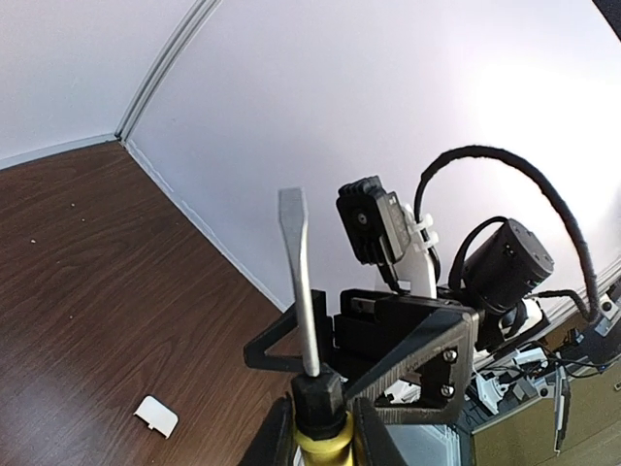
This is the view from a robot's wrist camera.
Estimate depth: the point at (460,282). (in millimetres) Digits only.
252

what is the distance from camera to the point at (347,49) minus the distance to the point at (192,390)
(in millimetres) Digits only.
101

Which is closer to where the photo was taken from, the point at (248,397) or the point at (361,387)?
point at (361,387)

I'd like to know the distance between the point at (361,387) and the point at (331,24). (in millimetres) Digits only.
607

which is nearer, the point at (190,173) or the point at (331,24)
point at (331,24)

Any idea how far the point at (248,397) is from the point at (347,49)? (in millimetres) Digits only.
638

